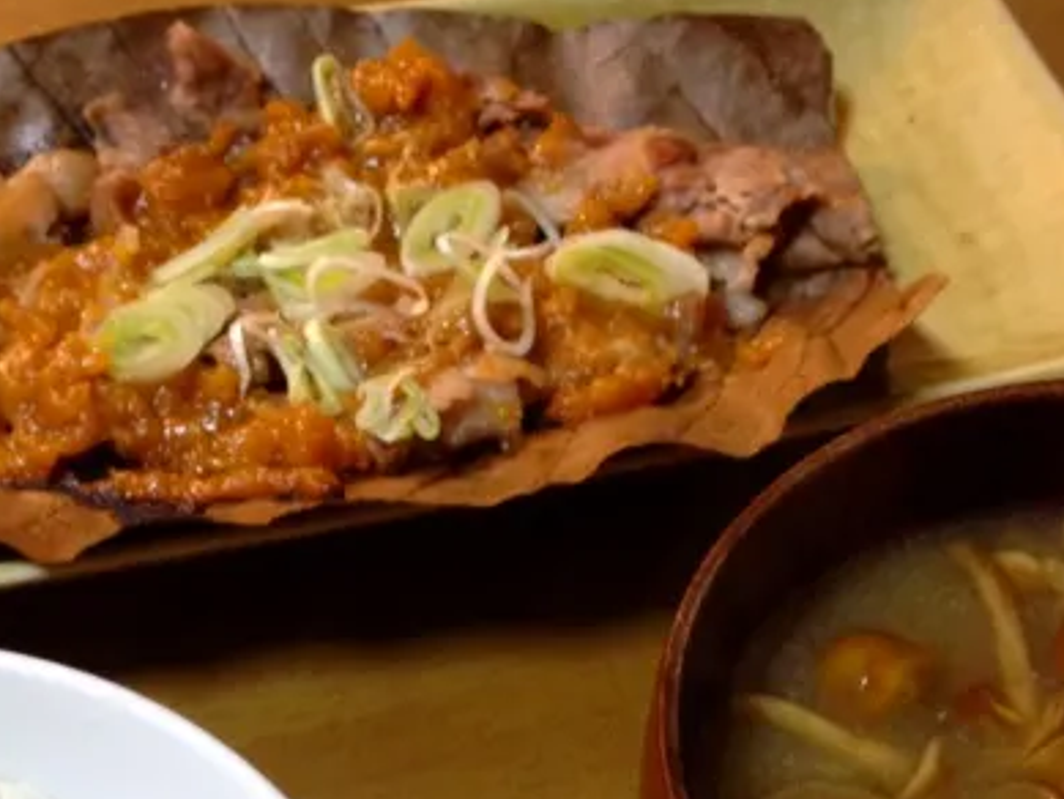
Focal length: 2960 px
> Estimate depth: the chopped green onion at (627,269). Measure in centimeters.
49.2 centimeters
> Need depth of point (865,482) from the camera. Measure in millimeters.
389 millimeters
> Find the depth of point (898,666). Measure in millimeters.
386 millimeters
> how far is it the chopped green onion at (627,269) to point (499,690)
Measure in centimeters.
8.5 centimeters
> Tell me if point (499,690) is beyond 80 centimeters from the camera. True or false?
false
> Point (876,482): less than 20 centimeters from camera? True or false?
false
